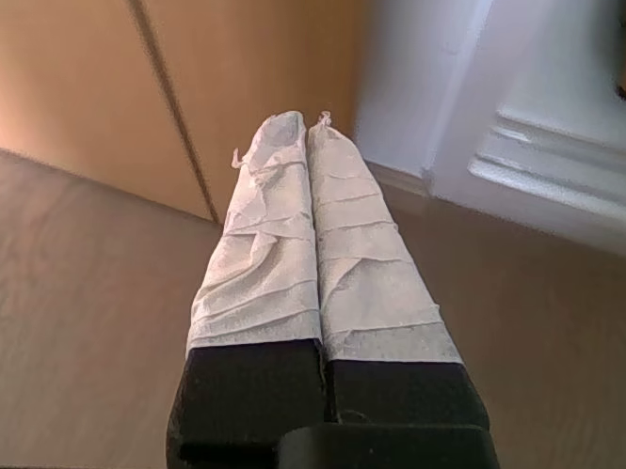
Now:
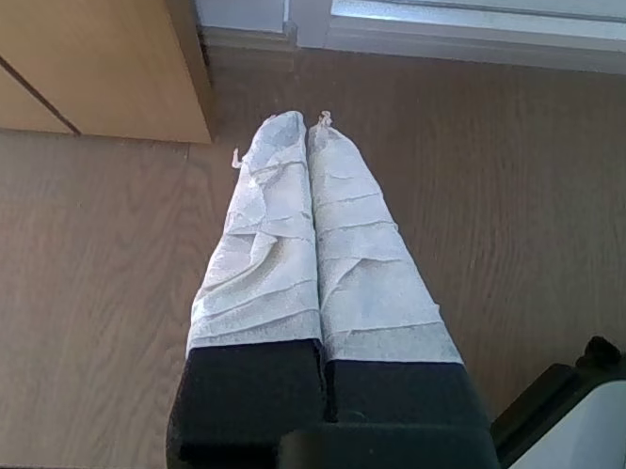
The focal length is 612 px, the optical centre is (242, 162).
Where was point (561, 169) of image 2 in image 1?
out of view
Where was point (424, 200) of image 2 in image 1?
[526, 370]
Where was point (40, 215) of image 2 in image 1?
[163, 285]
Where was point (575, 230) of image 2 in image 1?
out of view
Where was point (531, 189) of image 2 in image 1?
out of view
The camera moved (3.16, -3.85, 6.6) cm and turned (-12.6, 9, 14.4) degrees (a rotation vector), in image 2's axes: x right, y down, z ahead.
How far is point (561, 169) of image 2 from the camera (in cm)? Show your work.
Same point in image 1: out of view, so can't triangulate
Depth by eye ≈ 69.4 cm
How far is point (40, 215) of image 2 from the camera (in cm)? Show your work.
Same point in image 1: (163, 285)
Lens distortion: small
Without the rotation = (163, 285) rotated by (12.6, -9, -14.4) degrees = (83, 179)
Disparity in x = 83 − 40 = 43 px
Pixels from centre = 83 − 242 = -159 px
Depth = (focal length × move right − pixels from centre × move ahead) ÷ disparity = (612 × 3.16 − (-159) × 6.6) ÷ 43 = (1933.92 − (-1049.4)) ÷ 43 = 2983.32 ÷ 43 = 69.4 cm
